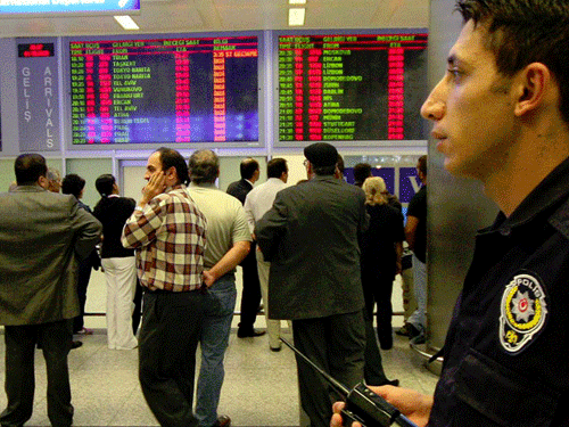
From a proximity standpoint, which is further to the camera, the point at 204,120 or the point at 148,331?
the point at 204,120

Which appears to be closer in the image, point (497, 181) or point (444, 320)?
point (497, 181)

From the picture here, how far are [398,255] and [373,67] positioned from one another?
3.28 metres

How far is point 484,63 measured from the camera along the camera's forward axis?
857mm

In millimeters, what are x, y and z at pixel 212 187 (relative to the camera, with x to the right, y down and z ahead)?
(-470, -171, 3504)

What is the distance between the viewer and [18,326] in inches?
123

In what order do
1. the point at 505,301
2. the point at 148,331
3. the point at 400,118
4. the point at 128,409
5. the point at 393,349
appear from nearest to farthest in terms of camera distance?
the point at 505,301
the point at 148,331
the point at 128,409
the point at 393,349
the point at 400,118

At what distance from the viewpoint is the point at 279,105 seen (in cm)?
715

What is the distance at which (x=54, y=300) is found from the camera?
3120mm

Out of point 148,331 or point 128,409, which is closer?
point 148,331

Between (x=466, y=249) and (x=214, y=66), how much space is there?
463 centimetres

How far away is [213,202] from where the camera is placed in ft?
11.1

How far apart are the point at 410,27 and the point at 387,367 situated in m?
4.54

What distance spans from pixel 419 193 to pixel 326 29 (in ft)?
10.9

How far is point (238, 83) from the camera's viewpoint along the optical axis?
7154 mm

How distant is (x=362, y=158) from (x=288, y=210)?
4402 millimetres

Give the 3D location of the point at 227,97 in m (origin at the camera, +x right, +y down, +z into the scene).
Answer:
(-0.77, -1.55, 7.17)

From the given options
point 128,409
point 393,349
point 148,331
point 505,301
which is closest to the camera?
point 505,301

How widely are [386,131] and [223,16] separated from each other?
2506mm

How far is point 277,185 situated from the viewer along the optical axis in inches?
182

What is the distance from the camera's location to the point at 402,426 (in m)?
0.85

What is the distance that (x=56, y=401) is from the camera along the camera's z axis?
3193mm

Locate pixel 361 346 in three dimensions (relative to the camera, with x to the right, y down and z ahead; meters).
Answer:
(0.45, 0.77, 3.08)
